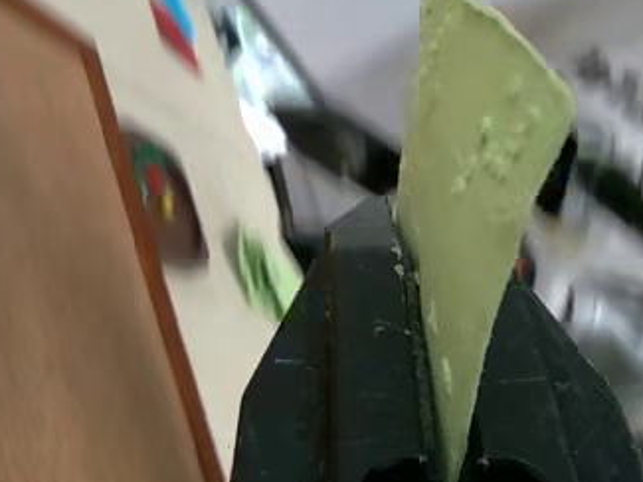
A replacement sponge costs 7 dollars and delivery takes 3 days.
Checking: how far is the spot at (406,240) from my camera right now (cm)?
In this image, the depth of the spot at (406,240) is roughly 7.7 centimetres.

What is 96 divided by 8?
96 divided by 8 is 12.

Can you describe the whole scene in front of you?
The view is tilted and blurry, with dark gripper parts and a pale green, flat piece up close. On the left is a brown panel with a reddish-brown edge beside a cream surface holding a few colourful items. The background on the right is a grey, cluttered area that is out of focus.

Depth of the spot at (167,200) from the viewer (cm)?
The spot at (167,200) is at a depth of 47.4 centimetres.

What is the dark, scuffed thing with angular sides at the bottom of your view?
It looks like part of the gripper, with dark, worn fingers.

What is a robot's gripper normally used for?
A gripper is normally used for grasping, holding and moving objects.

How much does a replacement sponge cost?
A replacement sponge costs 7 dollars.

